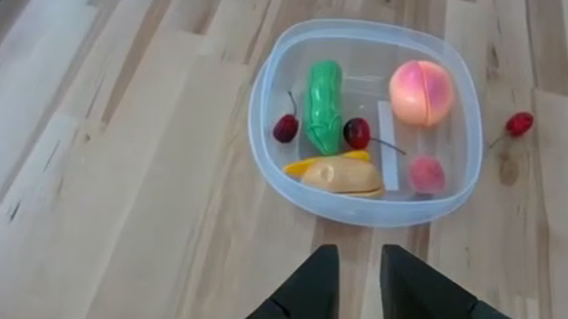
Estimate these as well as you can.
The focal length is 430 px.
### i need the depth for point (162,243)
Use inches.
I'd say 12.2 in.

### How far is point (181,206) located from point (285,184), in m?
roughly 0.081 m

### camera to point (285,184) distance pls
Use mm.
Approximately 303 mm.

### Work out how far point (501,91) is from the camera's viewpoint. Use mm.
Its depth is about 394 mm.

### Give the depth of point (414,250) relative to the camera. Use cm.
Its depth is about 31.2 cm.

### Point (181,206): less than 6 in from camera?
Nope

